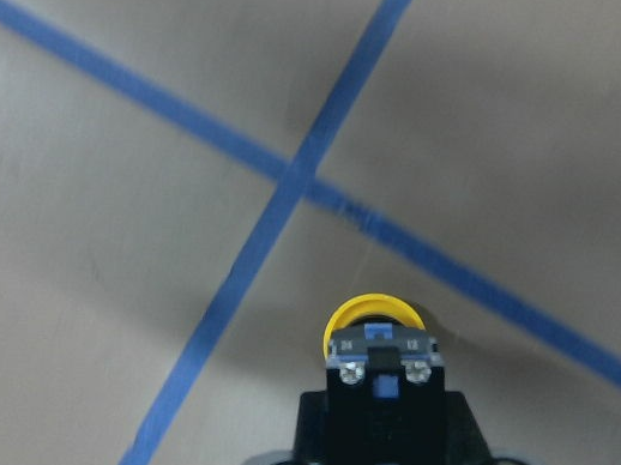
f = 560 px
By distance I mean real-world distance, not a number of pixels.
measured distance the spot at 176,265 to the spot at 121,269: 0.9 inches
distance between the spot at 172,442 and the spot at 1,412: 2.8 inches
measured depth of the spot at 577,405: 8.3 inches
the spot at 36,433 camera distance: 9.0 inches
